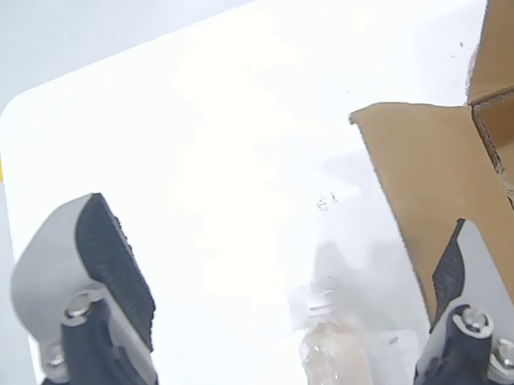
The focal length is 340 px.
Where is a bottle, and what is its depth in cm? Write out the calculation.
Location: (333, 349)
Edge pixels: (301, 360), (365, 346)
Apparent size = √((365 - 301)² + (360 - 346)²) = 66 px
Actual size ≈ 7.1 cm
Distance = focal length · actual size / apparent size = 340 · 7.1 / 66 = 36.6 cm
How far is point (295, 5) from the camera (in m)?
0.427
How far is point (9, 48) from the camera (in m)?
1.214
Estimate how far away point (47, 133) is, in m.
0.452
